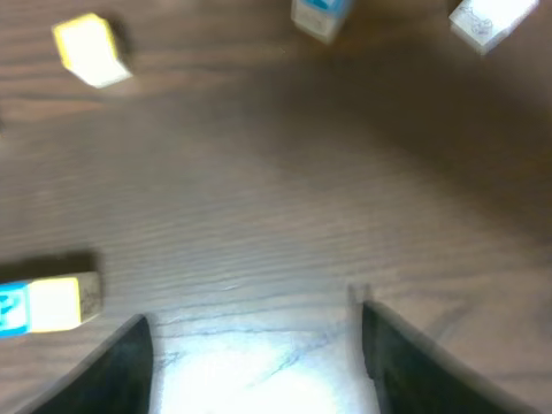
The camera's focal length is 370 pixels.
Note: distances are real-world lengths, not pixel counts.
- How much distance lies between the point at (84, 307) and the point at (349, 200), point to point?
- approx. 0.185 m
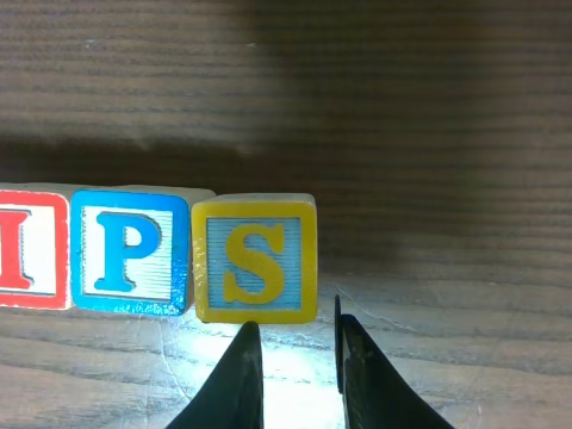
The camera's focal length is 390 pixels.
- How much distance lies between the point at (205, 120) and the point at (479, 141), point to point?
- approx. 0.084 m
